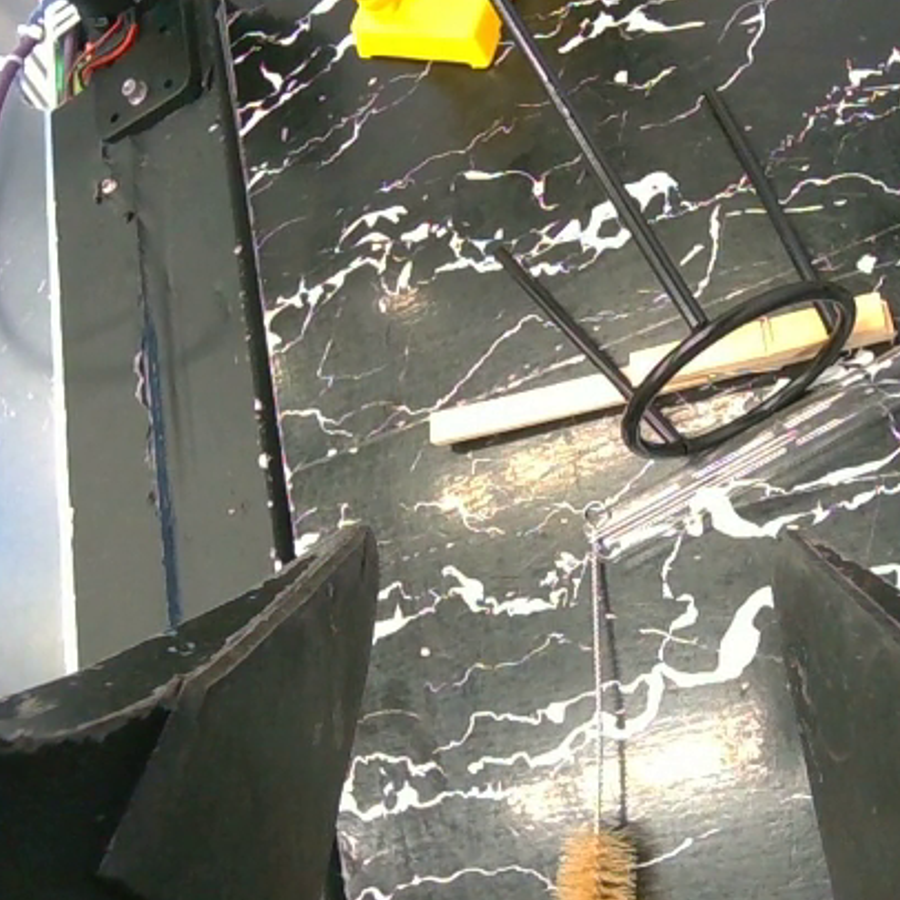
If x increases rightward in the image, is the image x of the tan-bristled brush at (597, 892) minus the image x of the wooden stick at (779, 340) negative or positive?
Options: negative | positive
negative
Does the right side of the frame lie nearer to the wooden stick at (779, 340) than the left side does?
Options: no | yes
yes
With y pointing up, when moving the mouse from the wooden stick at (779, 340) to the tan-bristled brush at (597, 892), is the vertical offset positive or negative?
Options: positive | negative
negative
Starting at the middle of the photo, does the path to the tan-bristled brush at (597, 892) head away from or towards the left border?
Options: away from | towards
away from
